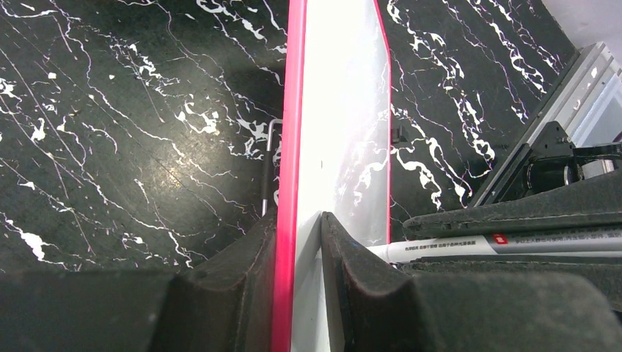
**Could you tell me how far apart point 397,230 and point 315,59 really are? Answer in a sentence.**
The distance separating point 397,230 and point 315,59 is roughly 31.5 cm.

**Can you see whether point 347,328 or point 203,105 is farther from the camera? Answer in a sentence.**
Of point 347,328 and point 203,105, the more distant from the viewpoint is point 203,105.

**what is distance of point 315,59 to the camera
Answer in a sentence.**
The depth of point 315,59 is 13.6 cm.

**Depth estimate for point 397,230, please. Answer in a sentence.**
Point 397,230 appears at a camera distance of 40.5 cm.

